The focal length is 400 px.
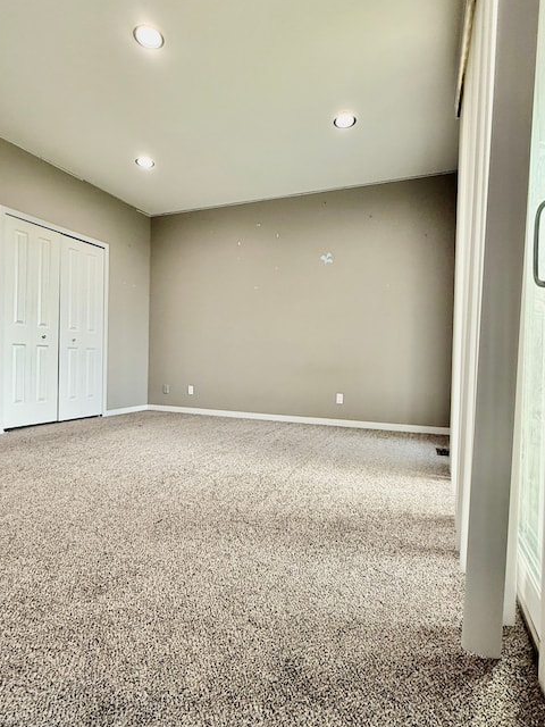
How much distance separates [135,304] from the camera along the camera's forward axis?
5.37m

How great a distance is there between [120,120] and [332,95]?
175 centimetres

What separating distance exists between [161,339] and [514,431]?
5.03 meters

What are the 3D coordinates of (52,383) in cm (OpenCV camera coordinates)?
(-232, 21, 427)

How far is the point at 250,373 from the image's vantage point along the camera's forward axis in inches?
199

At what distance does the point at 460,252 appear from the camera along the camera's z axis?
8.49ft

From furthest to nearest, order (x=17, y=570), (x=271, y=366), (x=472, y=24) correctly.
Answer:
(x=271, y=366) > (x=472, y=24) > (x=17, y=570)

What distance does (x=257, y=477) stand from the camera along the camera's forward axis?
2460 mm

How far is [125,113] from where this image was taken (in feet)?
10.8

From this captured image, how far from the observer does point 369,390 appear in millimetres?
4524

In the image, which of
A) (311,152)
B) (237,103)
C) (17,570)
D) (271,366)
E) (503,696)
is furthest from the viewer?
(271,366)

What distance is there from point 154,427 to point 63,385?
115cm

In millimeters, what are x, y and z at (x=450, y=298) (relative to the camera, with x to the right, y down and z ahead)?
(1847, -677, 4221)

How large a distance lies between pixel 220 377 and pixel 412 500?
3.41m

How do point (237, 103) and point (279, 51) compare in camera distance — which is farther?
point (237, 103)

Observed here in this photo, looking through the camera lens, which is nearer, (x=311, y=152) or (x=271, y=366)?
(x=311, y=152)

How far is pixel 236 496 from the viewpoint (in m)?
2.09

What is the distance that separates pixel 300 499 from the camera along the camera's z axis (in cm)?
209

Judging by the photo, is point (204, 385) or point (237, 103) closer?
point (237, 103)

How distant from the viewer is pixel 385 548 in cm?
155

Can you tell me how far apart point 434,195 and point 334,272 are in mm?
1285

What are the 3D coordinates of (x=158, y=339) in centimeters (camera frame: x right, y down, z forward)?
(-157, -33, 555)

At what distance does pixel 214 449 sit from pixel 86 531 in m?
1.63
